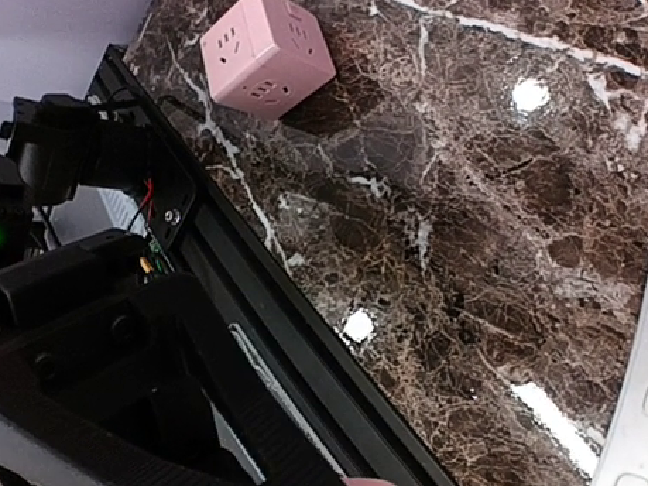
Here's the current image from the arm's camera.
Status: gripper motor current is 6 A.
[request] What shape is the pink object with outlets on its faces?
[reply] Roughly a cube
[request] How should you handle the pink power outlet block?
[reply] Grip its sides, keep it dry
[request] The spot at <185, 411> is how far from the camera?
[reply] 13.4 centimetres.
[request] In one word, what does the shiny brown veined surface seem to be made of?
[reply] Marble
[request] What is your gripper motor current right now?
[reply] My gripper motor current is 6 A.
